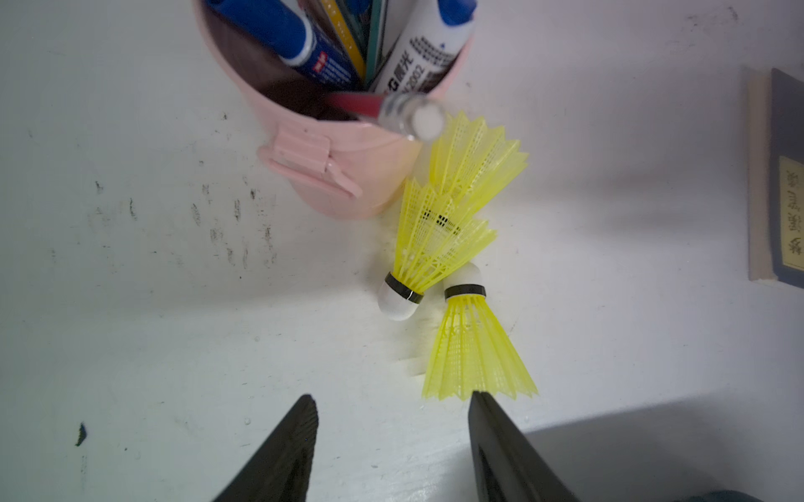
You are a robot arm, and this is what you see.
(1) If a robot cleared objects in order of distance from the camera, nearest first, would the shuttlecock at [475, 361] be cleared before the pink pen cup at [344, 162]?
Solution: no
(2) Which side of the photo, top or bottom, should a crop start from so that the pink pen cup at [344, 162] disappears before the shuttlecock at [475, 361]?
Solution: top
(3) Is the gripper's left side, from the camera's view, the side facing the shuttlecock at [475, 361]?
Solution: no
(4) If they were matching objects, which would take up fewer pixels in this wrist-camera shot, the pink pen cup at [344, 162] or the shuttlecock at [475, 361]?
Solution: the shuttlecock
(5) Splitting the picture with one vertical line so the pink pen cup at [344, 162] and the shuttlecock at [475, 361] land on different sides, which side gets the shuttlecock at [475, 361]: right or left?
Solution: right
